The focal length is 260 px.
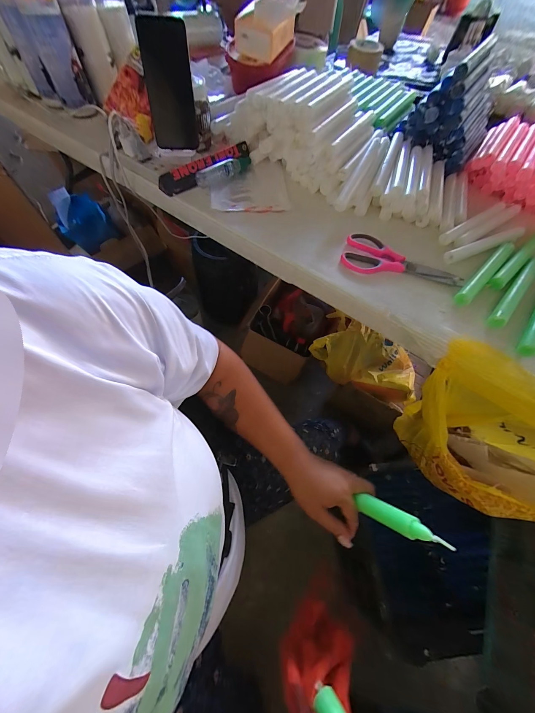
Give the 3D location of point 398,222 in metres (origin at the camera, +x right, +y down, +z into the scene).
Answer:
(0.266, -0.271, 0.534)

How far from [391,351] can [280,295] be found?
0.48 m

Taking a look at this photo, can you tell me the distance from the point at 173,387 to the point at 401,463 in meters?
0.72

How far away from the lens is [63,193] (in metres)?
1.20

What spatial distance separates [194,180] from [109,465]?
0.55m

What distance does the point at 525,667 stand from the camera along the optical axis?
0.48 metres

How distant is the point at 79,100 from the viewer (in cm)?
62.2

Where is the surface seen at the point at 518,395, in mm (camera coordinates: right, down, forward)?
(350, 54, 367)

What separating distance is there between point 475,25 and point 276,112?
4.229ft

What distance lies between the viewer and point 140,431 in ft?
0.62

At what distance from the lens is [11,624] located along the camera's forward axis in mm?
108

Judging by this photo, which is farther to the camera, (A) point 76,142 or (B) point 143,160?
(A) point 76,142

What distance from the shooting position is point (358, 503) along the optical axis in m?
0.35

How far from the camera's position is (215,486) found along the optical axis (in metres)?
0.24

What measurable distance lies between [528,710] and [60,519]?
2.635ft

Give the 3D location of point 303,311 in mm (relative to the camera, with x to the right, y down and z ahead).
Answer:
(149, -190, 1105)

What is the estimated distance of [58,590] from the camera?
0.405ft

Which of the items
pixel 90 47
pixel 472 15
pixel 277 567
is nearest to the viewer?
pixel 90 47

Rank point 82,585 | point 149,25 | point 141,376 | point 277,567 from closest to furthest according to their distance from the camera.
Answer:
1. point 82,585
2. point 141,376
3. point 149,25
4. point 277,567

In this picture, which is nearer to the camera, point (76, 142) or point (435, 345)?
point (435, 345)

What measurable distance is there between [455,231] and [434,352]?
0.910ft

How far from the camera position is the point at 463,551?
0.73 m

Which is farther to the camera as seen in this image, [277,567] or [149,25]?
[277,567]
